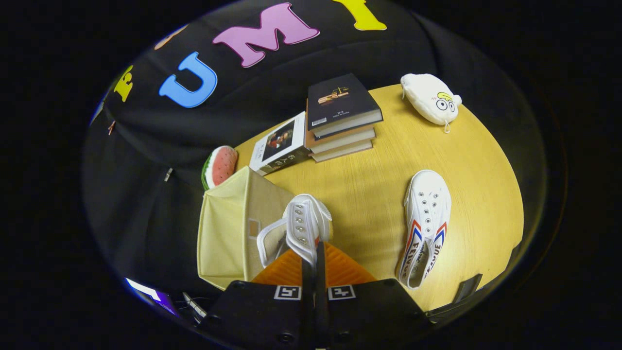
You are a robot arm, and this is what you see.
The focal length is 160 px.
Does the worktop near (369, 194) sit beyond the 61 cm mark from the camera? No.
Does point (340, 162) sit beyond the 20 cm mark from the camera? Yes.
Does point (440, 116) sit beyond the 13 cm mark from the camera? Yes.
